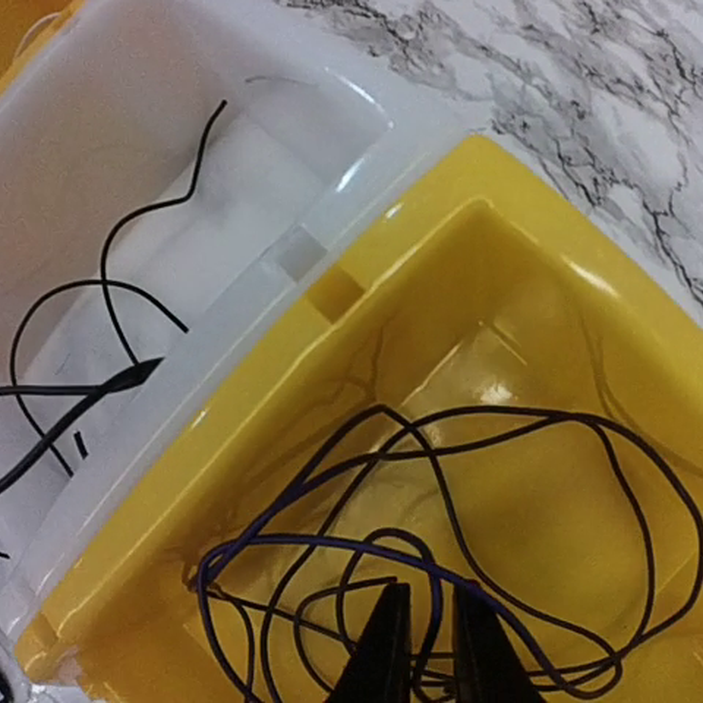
In its own frame, the gripper should go toward the translucent white bin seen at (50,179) by 12.2 cm to the left and 8.2 cm up.
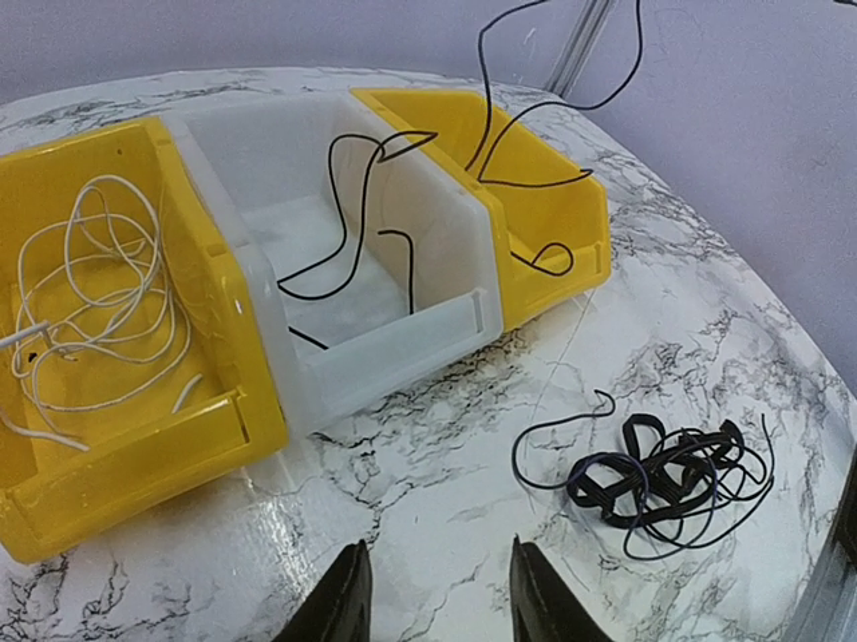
In its own frame, the gripper should go toward the translucent white bin seen at (255,157) by 11.2 cm to the left and 8.0 cm up.
